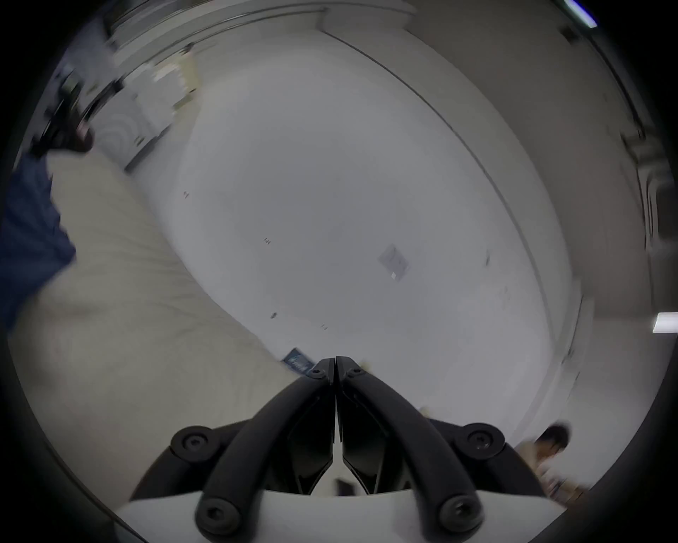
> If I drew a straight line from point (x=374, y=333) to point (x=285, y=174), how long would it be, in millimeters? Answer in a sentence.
distance from point (x=374, y=333) to point (x=285, y=174) is roughly 1200mm
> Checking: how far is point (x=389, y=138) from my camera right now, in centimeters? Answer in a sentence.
Point (x=389, y=138) has a depth from the camera of 138cm.
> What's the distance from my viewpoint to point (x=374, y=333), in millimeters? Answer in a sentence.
Point (x=374, y=333) sits 1287mm from the camera.
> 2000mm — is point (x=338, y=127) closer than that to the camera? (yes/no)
Yes
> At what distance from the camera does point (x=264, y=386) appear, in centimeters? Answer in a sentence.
Point (x=264, y=386) has a depth from the camera of 67cm.
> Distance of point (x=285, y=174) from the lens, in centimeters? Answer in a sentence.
Relative to the camera, point (x=285, y=174) sits at a depth of 118cm.
